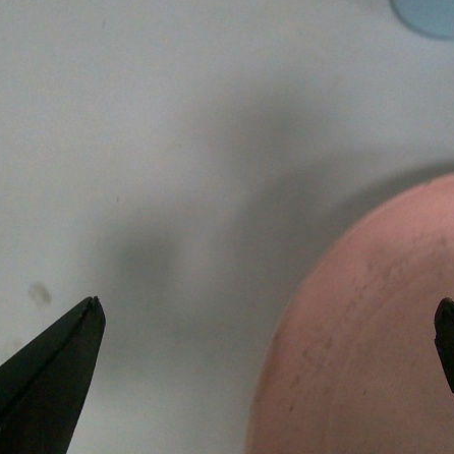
Want the light blue cup at <446, 1> farther from the image centre? Push it from which side, right or left? Answer: Left
If you faced the camera, which of your ears, right or left, would be farther from the pink bowl at <351, 382>? Answer: Right
